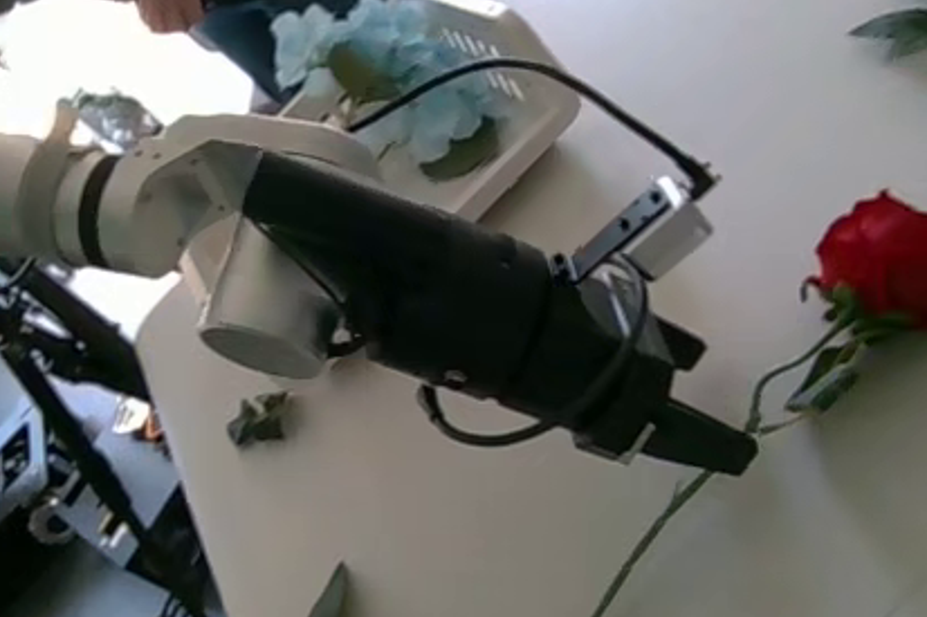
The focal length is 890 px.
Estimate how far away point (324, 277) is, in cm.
40.9
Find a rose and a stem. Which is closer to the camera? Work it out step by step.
Rose: pixel (885, 256), depth: about 44.5 cm
Stem: pixel (755, 425), depth: about 49.0 cm
Compare the depths: 44.5 < 49.0
Answer: rose
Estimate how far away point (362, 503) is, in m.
0.677
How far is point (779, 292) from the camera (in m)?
0.547
